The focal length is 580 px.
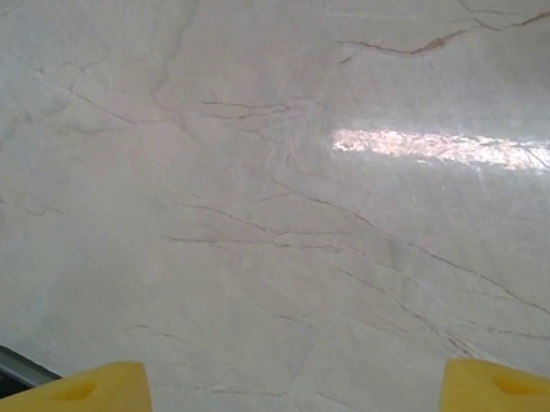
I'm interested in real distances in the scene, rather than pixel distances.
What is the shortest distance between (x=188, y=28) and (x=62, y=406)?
111 millimetres

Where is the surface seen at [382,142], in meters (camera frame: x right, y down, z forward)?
(0.027, -0.016, 0.143)

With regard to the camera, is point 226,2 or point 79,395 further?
point 226,2

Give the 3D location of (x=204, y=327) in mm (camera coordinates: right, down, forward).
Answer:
(-30, 51, 246)

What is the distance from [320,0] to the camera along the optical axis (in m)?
0.13

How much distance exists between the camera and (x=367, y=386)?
0.672 ft

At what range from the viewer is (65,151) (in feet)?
0.76

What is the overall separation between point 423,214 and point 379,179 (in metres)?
0.01

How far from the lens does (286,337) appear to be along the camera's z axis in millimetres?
216

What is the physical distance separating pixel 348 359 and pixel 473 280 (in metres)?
0.07

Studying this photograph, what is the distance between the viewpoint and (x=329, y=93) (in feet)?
0.47

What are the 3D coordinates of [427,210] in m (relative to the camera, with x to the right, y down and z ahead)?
(0.039, 0.001, 0.147)

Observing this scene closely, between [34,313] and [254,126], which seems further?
[34,313]

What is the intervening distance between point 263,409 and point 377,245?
0.418 feet

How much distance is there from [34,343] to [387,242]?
1.008 feet

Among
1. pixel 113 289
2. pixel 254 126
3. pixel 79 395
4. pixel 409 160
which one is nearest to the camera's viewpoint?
pixel 79 395

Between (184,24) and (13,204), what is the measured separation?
0.17 meters

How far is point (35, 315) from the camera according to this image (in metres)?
0.36

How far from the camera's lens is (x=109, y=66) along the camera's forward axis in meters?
0.18

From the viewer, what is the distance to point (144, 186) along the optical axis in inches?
8.38

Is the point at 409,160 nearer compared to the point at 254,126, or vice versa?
the point at 409,160

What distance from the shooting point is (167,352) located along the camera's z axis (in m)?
0.28

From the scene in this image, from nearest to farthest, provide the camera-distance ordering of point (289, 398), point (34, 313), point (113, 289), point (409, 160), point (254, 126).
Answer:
1. point (409, 160)
2. point (254, 126)
3. point (289, 398)
4. point (113, 289)
5. point (34, 313)
